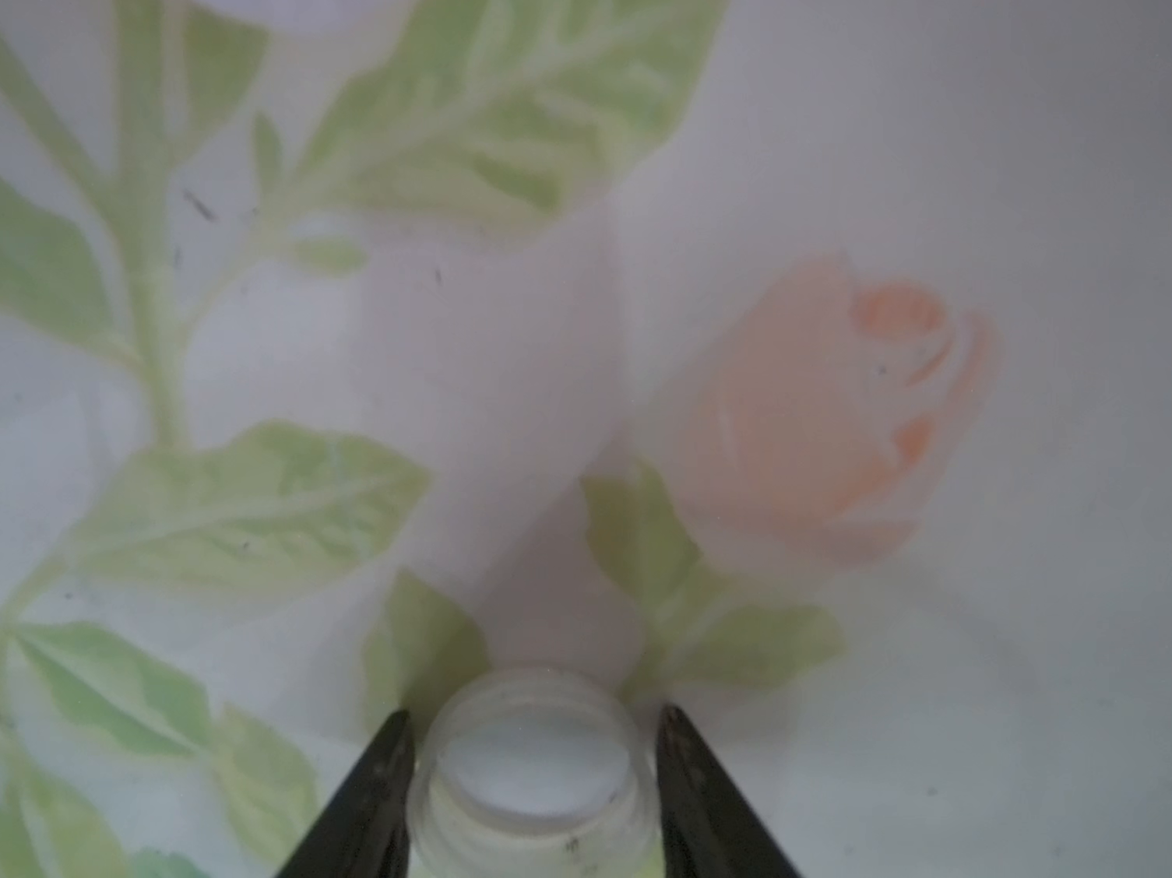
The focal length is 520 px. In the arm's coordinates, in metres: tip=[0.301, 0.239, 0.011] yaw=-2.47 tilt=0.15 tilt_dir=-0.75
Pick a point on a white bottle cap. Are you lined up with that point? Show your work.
White bottle cap: pixel (533, 776)
Going straight down, the gripper lands at: (538, 730)
Offset right in the image ~ -0.001 m
Offset up in the image ~ -0.007 m
Image right, in the arm's axes = (cos(yaw), sin(yaw)) = (cos(-2.47), sin(-2.47)) = (-0.783, -0.622)
Image up, in the arm's axes = (-sin(yaw), cos(yaw)) = (0.622, -0.783)
Move = offset right * image right + offset up * image up = -0.001 * (-0.783, -0.622) + (-0.007) * (0.622, -0.783) = (-0.004, 0.006) m
Target = tip + move = (0.301, 0.239) + (-0.004, 0.006) = (0.297, 0.245) m
Distance to move = sqrt((-0.004)**2 + 0.006**2) = 0.007 m
Lined up (within 0.02 m)? 0.007 < 0.02, so yes
